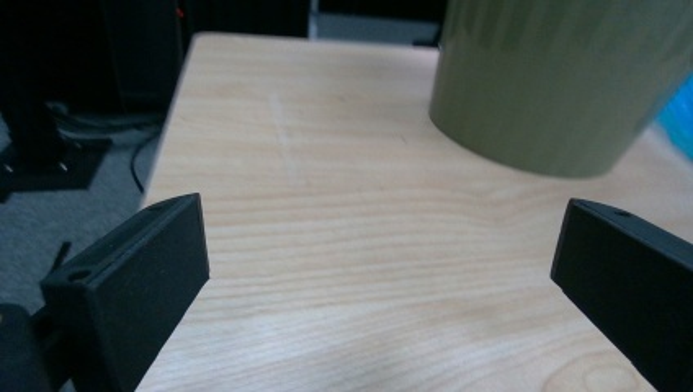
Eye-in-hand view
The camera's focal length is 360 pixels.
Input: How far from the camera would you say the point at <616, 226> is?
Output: Around 73mm.
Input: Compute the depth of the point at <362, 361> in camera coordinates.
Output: Around 135mm.
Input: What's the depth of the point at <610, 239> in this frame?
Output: Around 74mm.
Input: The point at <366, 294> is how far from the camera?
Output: Around 159mm.
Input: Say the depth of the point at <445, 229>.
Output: Around 201mm.
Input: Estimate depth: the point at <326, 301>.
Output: Around 154mm.
